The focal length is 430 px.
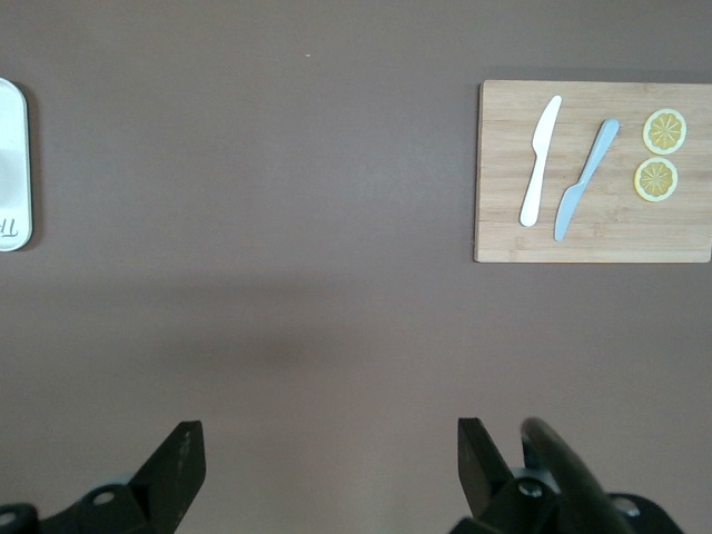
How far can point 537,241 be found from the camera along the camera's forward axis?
586mm

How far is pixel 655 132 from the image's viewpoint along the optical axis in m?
0.57

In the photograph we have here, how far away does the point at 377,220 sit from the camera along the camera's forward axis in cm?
58.5

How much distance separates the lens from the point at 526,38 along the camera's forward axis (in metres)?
0.56

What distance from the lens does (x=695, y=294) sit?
2.001 feet

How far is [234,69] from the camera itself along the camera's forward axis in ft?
1.83

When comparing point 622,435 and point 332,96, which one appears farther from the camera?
point 622,435

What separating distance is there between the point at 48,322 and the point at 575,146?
75.6cm

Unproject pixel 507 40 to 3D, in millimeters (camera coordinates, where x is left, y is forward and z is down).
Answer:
(-197, 564, -302)

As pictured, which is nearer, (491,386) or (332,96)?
(332,96)

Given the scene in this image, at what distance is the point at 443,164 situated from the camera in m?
0.58

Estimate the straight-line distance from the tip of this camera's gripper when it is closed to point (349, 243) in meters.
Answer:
0.43

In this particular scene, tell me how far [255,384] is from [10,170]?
0.43 meters

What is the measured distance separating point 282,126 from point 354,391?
37.6 cm

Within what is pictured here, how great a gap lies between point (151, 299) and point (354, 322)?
27.9cm

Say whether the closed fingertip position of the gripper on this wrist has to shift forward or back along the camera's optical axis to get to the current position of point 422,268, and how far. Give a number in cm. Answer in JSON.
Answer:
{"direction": "forward", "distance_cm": 43.1}

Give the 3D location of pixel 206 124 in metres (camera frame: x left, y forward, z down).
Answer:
(0.201, 0.565, -0.191)

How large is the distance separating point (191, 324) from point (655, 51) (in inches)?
28.66

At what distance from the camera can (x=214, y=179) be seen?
0.57 meters

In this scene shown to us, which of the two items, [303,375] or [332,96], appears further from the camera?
[303,375]

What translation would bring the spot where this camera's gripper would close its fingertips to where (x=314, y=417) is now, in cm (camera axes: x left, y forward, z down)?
(5.3, 44.8, 15.2)

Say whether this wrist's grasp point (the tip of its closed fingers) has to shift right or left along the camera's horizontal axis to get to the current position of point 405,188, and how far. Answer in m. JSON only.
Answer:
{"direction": "right", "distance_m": 0.074}

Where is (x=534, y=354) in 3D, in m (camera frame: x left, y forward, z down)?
(-0.251, 0.612, 0.122)

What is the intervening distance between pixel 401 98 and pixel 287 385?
1.384ft

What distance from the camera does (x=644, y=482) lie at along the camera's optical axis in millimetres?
639
